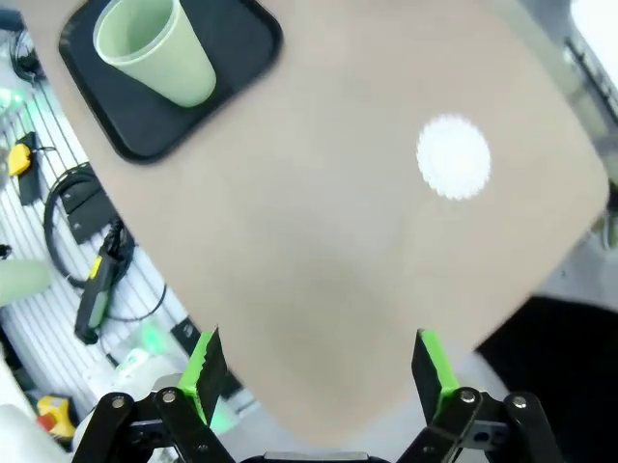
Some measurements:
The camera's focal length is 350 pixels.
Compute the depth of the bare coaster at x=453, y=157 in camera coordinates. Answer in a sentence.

The bare coaster at x=453, y=157 sits about 39.7 cm away.

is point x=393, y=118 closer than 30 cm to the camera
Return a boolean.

false

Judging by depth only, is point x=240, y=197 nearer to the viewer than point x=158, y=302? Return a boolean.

true

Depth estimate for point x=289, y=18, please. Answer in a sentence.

It's about 39.4 cm away.

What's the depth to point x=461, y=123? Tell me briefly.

About 39.4 cm.

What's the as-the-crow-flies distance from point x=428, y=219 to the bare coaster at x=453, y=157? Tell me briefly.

Somewhere around 8.4 cm.

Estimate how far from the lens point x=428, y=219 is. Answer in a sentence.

It's 40.1 cm away.

